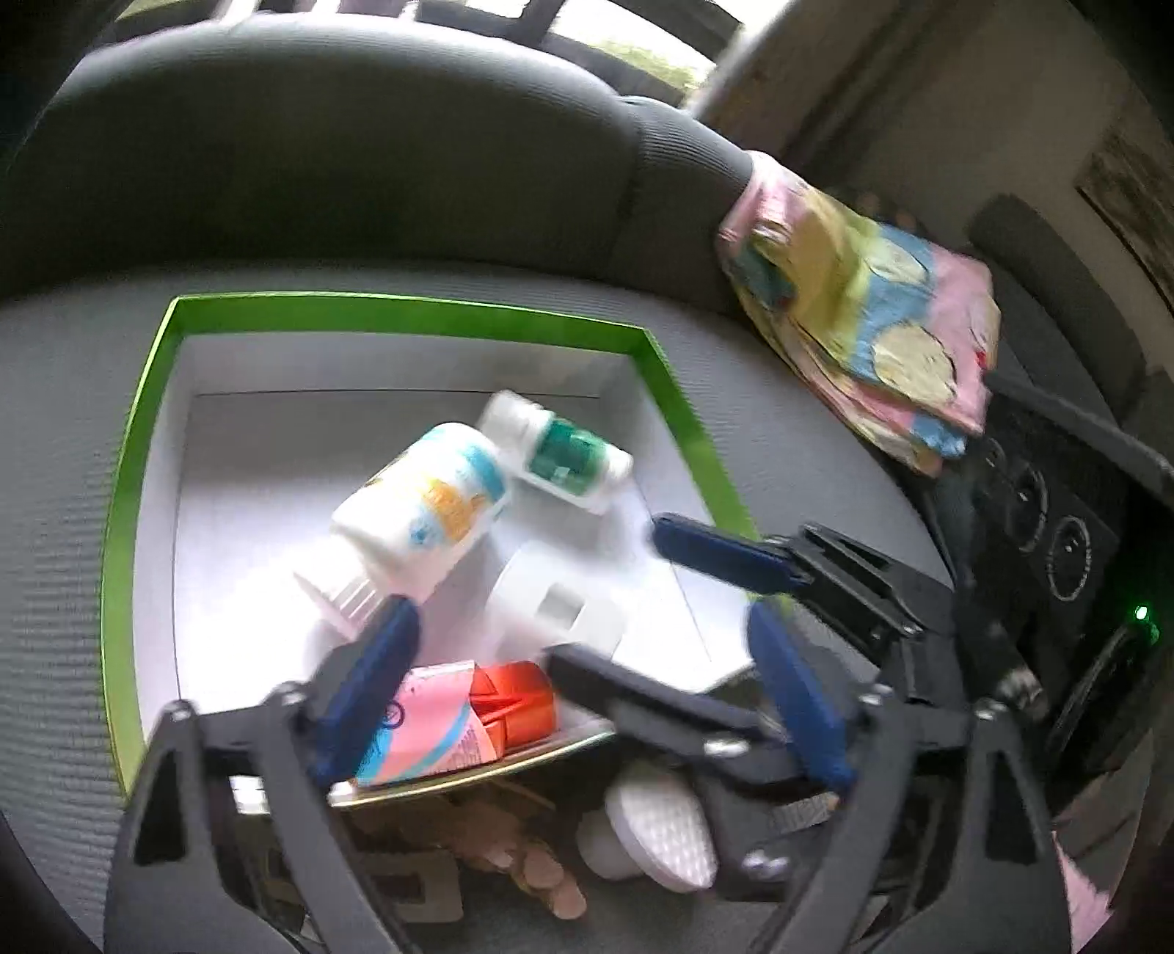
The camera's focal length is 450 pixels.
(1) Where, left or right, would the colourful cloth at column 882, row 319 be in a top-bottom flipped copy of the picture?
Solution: right
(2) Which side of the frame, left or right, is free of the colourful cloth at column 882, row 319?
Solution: left
